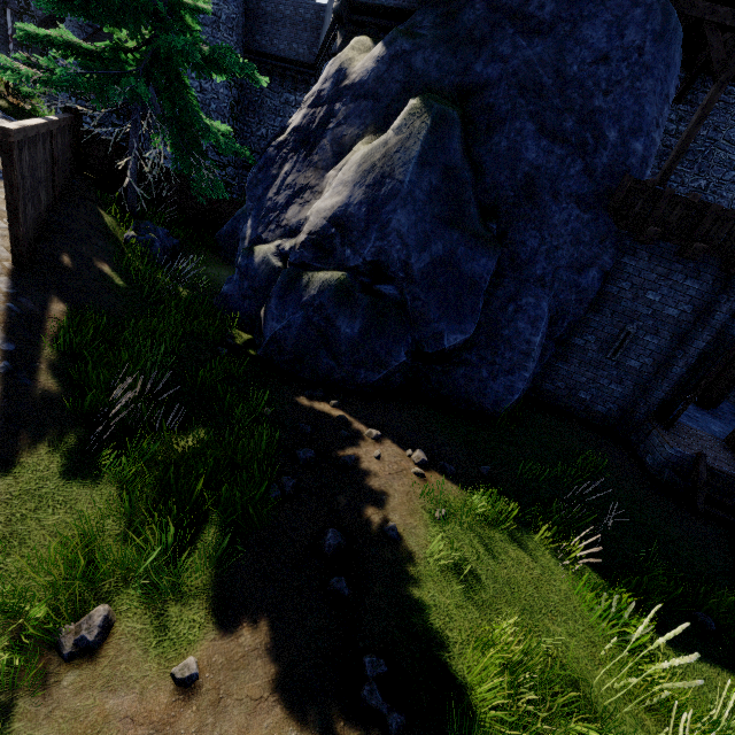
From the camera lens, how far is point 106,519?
3.97 m

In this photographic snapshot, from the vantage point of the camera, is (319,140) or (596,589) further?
(319,140)

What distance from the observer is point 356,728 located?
10.4 ft

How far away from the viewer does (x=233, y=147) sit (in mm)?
9445

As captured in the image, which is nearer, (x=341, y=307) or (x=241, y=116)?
(x=341, y=307)

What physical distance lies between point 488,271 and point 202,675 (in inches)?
317

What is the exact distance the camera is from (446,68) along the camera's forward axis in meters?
8.66

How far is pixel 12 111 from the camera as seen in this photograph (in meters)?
11.1

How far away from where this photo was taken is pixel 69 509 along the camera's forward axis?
3875mm

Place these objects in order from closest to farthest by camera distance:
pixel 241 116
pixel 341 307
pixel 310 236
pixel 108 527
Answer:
pixel 108 527, pixel 341 307, pixel 310 236, pixel 241 116

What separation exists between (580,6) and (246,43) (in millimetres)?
20971

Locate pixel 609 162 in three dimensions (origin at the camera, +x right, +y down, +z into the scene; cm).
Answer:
(558, -473, 848)

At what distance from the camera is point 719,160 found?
13.0 m

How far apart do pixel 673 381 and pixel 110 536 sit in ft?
39.4

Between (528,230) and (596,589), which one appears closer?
(596,589)

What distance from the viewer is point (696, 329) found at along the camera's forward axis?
29.5 ft

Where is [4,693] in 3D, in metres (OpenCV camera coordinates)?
(-2.69, 2.41, 2.72)

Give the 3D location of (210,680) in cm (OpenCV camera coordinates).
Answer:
(-135, 269, 315)

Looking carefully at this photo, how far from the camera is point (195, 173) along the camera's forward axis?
10.2 metres

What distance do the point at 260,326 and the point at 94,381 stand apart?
12.6 feet

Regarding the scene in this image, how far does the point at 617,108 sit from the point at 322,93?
23.4 ft

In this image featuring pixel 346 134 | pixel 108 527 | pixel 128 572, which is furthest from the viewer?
pixel 346 134

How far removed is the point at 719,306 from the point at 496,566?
8595 mm
